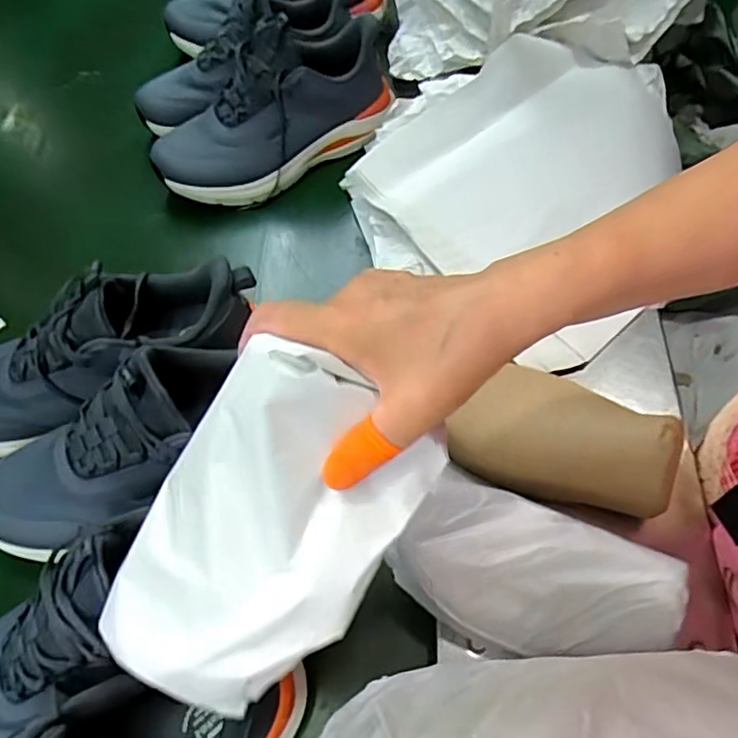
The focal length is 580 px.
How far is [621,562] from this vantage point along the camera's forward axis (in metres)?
0.38

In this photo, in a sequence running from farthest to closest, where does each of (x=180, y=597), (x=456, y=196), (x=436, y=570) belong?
(x=456, y=196)
(x=436, y=570)
(x=180, y=597)

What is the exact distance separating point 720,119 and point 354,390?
4.381 ft

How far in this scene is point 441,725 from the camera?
0.30m

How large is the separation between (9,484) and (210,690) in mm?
314

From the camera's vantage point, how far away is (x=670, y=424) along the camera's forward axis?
0.41m

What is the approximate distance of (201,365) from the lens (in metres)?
0.52

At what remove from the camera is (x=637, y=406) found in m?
0.56

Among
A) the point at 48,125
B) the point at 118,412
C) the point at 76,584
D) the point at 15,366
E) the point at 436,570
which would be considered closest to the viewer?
the point at 76,584

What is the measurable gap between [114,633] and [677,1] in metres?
0.92

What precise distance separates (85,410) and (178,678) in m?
0.28

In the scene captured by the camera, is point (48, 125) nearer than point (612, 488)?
No

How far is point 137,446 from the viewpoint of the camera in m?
0.47

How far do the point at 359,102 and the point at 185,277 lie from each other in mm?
344

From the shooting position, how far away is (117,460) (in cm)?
48.2

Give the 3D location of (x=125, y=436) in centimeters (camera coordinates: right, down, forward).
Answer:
(-19.8, 5.5, 48.0)

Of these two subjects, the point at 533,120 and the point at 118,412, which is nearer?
the point at 118,412

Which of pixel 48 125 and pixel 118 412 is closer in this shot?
pixel 118 412

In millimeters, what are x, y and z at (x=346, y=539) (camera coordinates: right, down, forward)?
(-11, 85, 284)

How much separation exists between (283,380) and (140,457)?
27.3 cm

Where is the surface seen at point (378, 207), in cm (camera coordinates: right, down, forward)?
(1.1, -18.1, 66.3)

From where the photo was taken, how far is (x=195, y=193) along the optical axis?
0.73 metres

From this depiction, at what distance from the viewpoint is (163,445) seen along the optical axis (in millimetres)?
461
